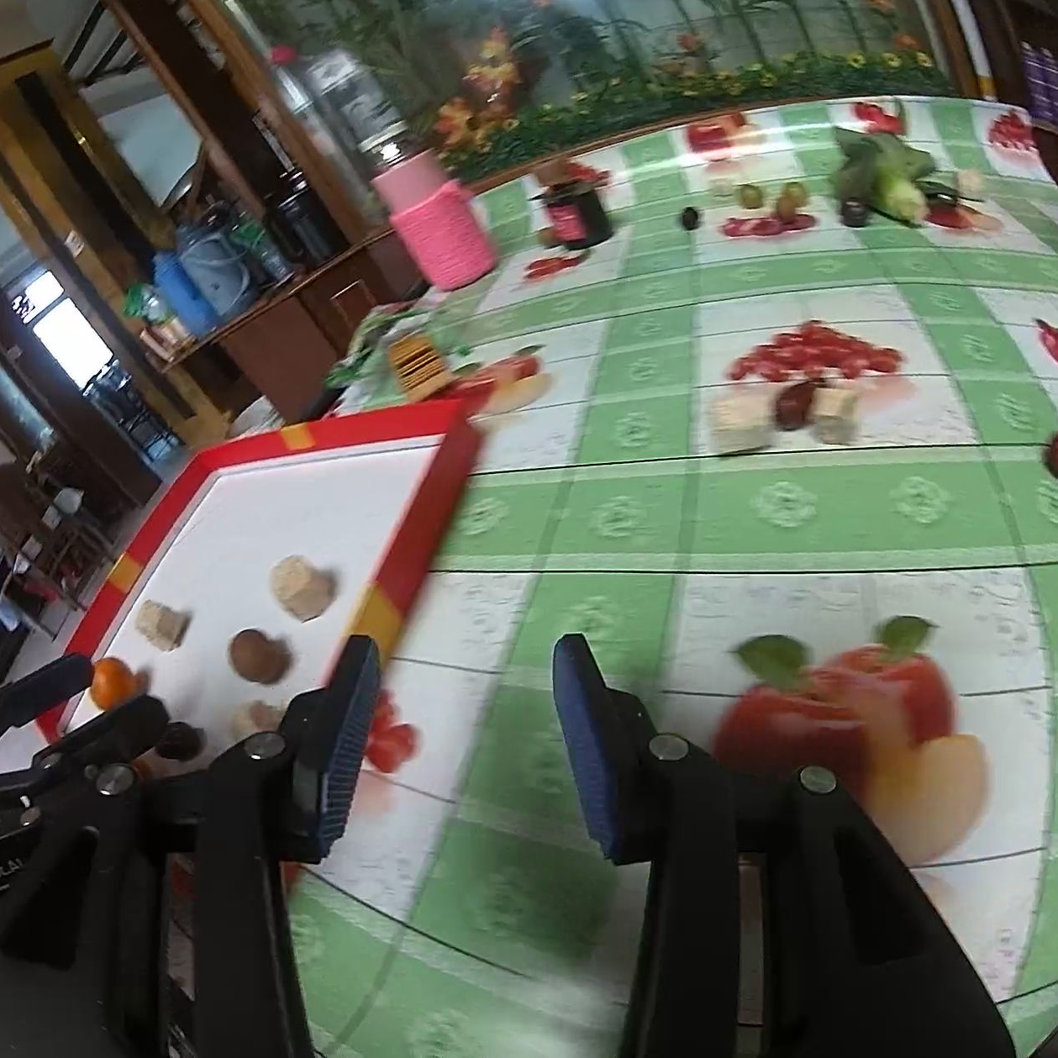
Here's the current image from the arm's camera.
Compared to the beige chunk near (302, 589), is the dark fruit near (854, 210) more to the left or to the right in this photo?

right

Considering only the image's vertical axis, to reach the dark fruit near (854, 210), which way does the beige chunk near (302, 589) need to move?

up

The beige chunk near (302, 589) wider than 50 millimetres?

no

